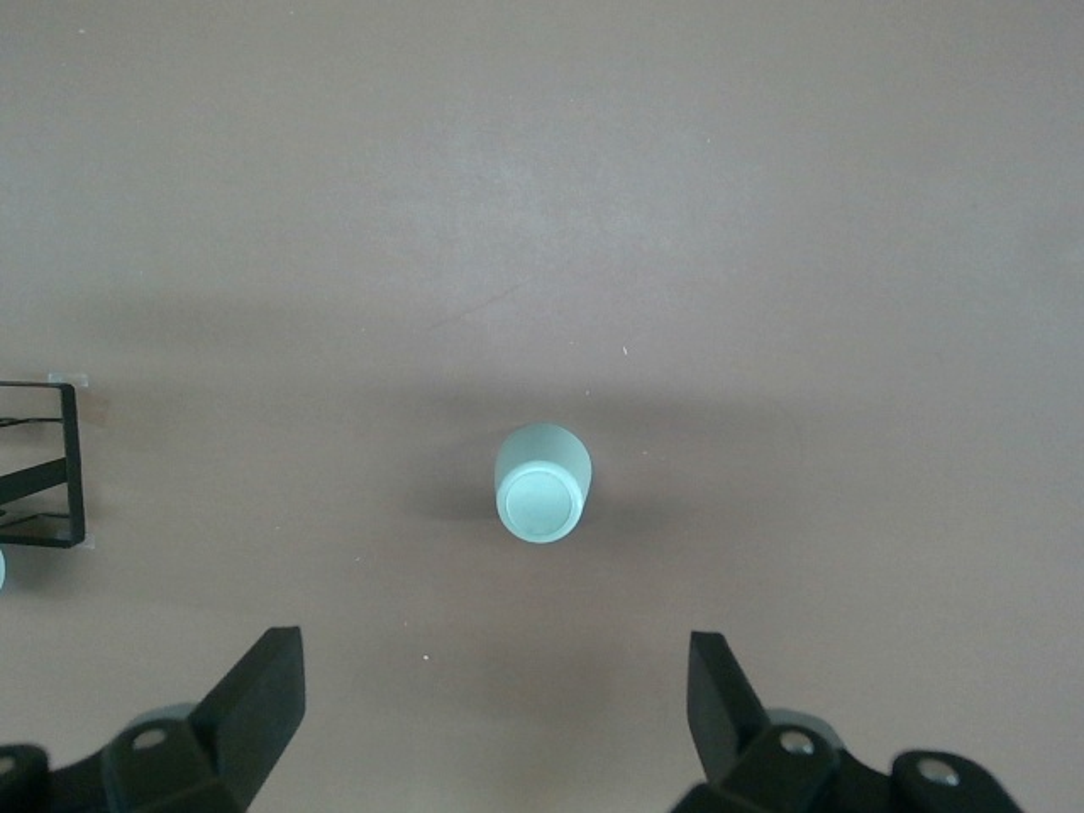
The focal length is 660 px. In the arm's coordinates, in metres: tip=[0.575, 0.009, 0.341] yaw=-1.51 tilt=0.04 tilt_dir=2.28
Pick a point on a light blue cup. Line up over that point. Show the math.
Light blue cup: at (544, 464)
Where the gripper would land: (540, 427)
Offset right in the image ≈ 0.003 m
Offset up in the image ≈ -0.014 m
Image right, in the arm's axes = (cos(yaw), sin(yaw)) = (cos(-1.51), sin(-1.51)) = (0.061, -0.998)
Image up, in the arm's axes = (-sin(yaw), cos(yaw)) = (0.998, 0.061)
Move = offset right × image right + offset up × image up = 0.003 × (0.061, -0.998) + (-0.014) × (0.998, 0.061) = (-0.014, -0.004) m
Goal = tip + move = (0.575, 0.009) + (-0.014, -0.004) = (0.561, 0.005) m
Length of the move = √((-0.014)² + (-0.004)²) = 0.015 m
Lined up to begin with (within 0.02 m)? 0.015 < 0.02, so yes
